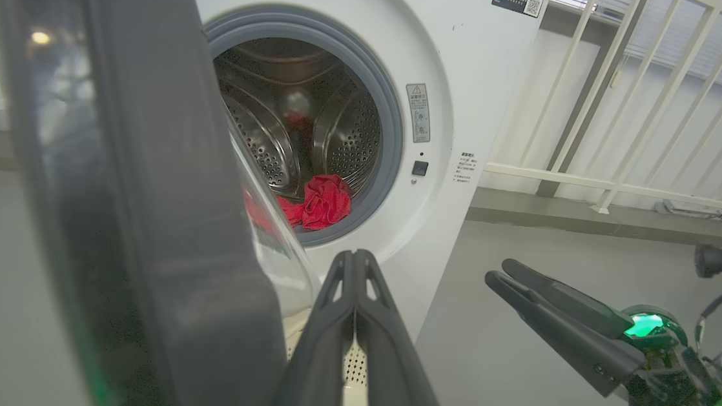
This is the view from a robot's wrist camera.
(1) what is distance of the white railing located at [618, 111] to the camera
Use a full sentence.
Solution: The white railing located at [618, 111] appears at a camera distance of 142.1 cm.
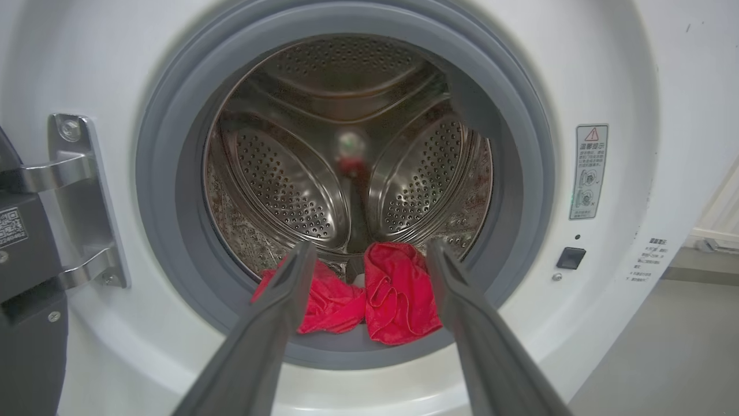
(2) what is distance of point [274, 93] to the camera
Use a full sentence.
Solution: Point [274, 93] appears at a camera distance of 49.8 cm.
